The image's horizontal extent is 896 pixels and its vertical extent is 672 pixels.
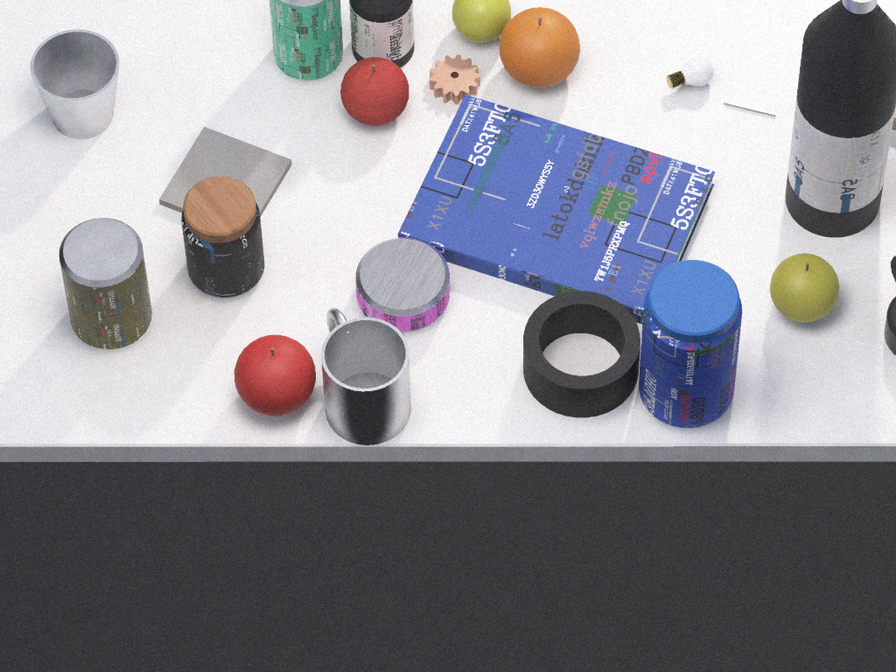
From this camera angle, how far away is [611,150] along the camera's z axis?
3357 mm

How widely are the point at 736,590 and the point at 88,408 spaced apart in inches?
38.65

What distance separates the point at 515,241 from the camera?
10.837 ft

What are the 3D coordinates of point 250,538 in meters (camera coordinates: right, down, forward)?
(-0.218, 0.223, 3.996)

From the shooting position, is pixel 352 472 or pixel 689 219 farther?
pixel 352 472

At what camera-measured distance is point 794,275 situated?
323.7 centimetres

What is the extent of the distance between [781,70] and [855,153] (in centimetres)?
23.7

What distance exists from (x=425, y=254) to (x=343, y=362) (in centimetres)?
13.5

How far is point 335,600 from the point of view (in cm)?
395.2

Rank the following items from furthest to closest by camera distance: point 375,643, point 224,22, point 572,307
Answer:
point 375,643, point 224,22, point 572,307

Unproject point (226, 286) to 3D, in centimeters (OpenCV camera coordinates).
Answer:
(-20.1, -4.5, 327.6)

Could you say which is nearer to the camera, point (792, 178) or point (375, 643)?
point (792, 178)

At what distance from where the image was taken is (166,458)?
3.232 meters

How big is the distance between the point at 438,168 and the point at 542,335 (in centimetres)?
21.2

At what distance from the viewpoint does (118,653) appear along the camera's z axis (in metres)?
3.920

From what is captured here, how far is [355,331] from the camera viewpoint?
318.9 cm

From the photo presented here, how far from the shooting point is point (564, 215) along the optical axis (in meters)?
3.318
